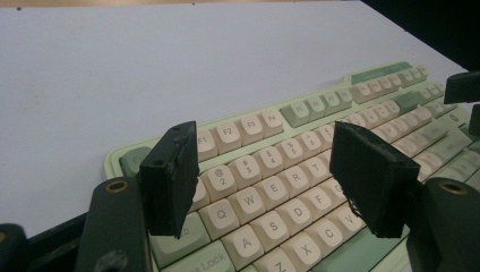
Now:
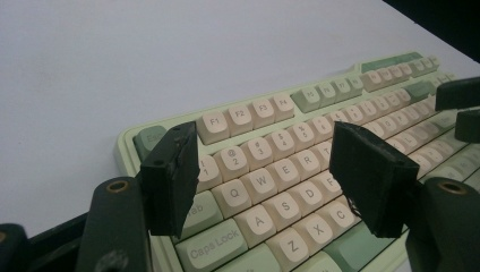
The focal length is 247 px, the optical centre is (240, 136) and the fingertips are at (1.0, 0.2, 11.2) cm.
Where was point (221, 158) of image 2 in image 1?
[208, 178]
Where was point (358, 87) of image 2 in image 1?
[347, 100]
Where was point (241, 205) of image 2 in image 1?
[228, 227]
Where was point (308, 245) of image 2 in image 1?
[296, 266]
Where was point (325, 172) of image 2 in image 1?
[314, 189]
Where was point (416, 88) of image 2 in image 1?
[405, 99]
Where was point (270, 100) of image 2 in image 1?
[258, 116]
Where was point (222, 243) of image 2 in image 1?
[208, 267]
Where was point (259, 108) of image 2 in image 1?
[248, 125]
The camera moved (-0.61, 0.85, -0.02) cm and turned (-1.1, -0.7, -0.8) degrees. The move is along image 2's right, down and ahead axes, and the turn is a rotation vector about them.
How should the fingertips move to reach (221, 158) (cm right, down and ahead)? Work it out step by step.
In image 1: (208, 178)
Lens distortion: small
Without the rotation = (208, 178) rotated by (1.1, 0.7, 0.8) degrees = (211, 173)
Shift in y = 173 - 158 = 15 px
Pixels from centre = 173 - 136 = 37 px
Depth = (focal length * move down - pixels from centre * move ahead) / shift = (247 * 0.85 - 37 * (-0.02)) / 15 = (209.95 - (-0.74)) / 15 = 210.69 / 15 = 14.0 cm
Right of the camera = (x - centre x) * depth / focal length = (221 - 240) * 14.0 / 247 = -1.1 cm
Down from the camera = (y - centre y) * depth / focal length = (158 - 136) * 14.0 / 247 = 1.2 cm
Offset = (right, down, depth) - fingertips = (-1.1, 1.2, 14.0) - (1.0, 0.2, 11.2) = (-2.1, 1.0, 2.8) cm
Would closing now pinch that exact spot? no
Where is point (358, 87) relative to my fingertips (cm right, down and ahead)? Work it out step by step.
In image 1: (347, 100)
Lens distortion: small
Without the rotation = (347, 100) rotated by (1.1, 0.7, 0.8) degrees = (351, 96)
Shift in y = 96 - 87 = 9 px, too small to triangulate
Depth ~ 21.6 cm
Right of the camera = (x - centre x) * depth / focal length = (358 - 240) * 21.6 / 247 = 10.3 cm
Down from the camera = (y - centre y) * depth / focal length = (87 - 136) * 21.6 / 247 = -4.3 cm
Offset = (right, down, depth) - fingertips = (10.3, -4.3, 21.6) - (1.0, 0.2, 11.2) = (9.3, -4.5, 10.4) cm
Would closing now pinch that exact spot? no
